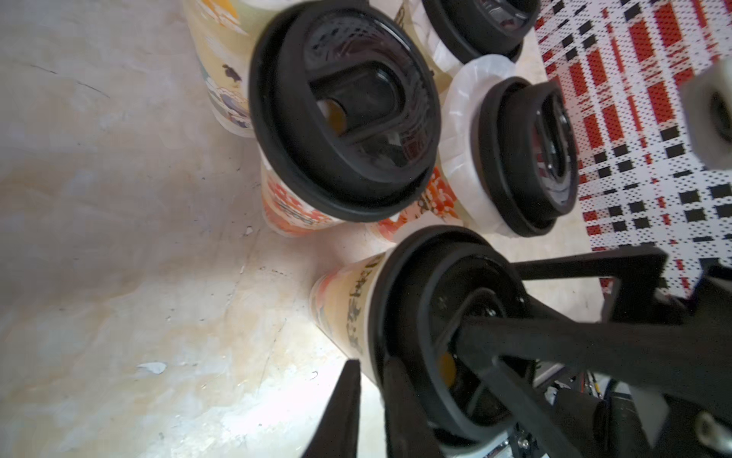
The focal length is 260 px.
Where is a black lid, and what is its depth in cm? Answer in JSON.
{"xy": [339, 65], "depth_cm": 9.5}
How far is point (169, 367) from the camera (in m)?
0.199
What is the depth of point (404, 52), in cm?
11.1
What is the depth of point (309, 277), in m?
0.259
